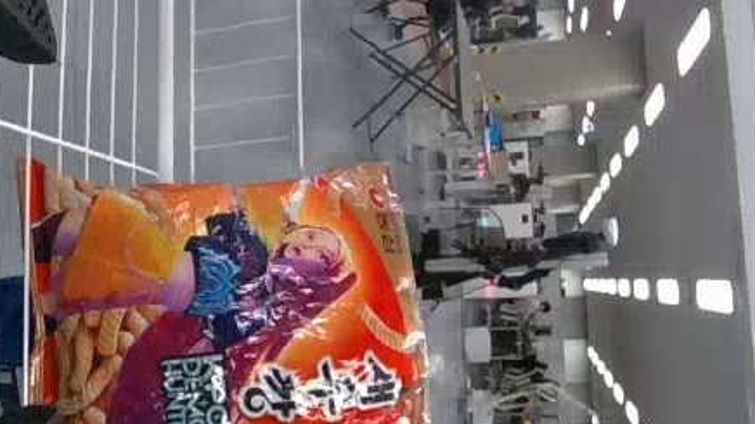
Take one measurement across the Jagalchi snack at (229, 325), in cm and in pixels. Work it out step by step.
Actual size ≈ 20.3 cm
Edges: (39, 335), (418, 317)
Apparent size = √((418 − 39)² + (335 − 317)²) = 379 px
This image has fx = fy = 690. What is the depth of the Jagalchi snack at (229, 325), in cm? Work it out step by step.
Distance from the camera = focal length × actual size / apparent size = 690 × 20.3 / 379 = 37.0 cm
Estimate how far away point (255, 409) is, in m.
0.339
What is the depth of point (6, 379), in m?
0.393
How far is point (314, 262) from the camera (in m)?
0.365
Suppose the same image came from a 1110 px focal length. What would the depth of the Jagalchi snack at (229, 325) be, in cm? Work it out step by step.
Distance from the camera = focal length × actual size / apparent size = 1110 × 20.3 / 379 = 59.5 cm
